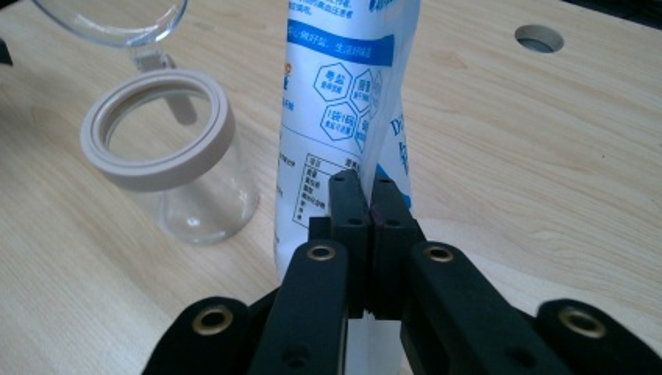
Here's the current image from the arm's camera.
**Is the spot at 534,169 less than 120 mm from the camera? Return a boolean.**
false

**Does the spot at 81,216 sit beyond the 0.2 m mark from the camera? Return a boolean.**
true

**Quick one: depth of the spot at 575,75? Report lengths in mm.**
Maybe 331 mm.

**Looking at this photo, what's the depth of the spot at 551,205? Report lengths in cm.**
Roughly 25.6 cm from the viewpoint.

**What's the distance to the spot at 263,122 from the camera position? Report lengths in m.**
The camera is 0.305 m from the spot at 263,122.

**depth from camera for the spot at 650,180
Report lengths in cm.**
It's about 26.6 cm away.

